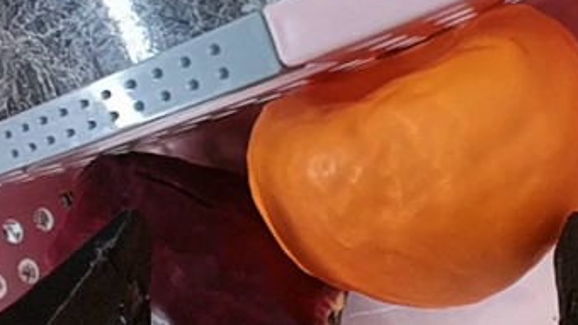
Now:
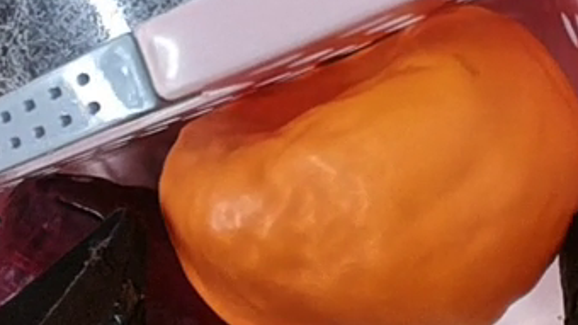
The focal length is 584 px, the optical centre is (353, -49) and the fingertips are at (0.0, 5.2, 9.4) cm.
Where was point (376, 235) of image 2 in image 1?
[448, 177]
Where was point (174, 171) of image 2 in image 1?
[266, 136]
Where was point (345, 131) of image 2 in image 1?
[425, 94]
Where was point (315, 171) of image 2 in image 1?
[400, 125]
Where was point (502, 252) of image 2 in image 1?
[544, 195]
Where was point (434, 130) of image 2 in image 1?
[495, 94]
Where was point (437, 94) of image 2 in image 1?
[498, 66]
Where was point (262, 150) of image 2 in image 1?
[354, 111]
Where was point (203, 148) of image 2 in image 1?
[296, 115]
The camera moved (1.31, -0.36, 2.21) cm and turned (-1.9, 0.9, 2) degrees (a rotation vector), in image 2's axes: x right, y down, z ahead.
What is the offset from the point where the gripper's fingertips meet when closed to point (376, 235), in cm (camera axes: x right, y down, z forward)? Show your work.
In image 1: (448, 177)
Lens distortion: too large to triangulate
Depth by eye ≈ 7.1 cm
Right of the camera ≈ 0.3 cm
Down from the camera ≈ 3.8 cm
Offset = (right, down, depth) - fingertips = (0.3, 3.8, 7.1) - (0.0, 5.2, 9.4) = (0.3, -1.4, -2.3) cm
Between the fingers? no
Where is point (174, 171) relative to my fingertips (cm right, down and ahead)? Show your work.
In image 1: (266, 136)
Lens distortion: too large to triangulate
Depth by eye ≈ 8.8 cm
Right of the camera ≈ -2.9 cm
Down from the camera ≈ 3.6 cm
Offset = (right, down, depth) - fingertips = (-2.9, 3.6, 8.8) - (0.0, 5.2, 9.4) = (-2.9, -1.6, -0.6) cm
Between the fingers? maybe
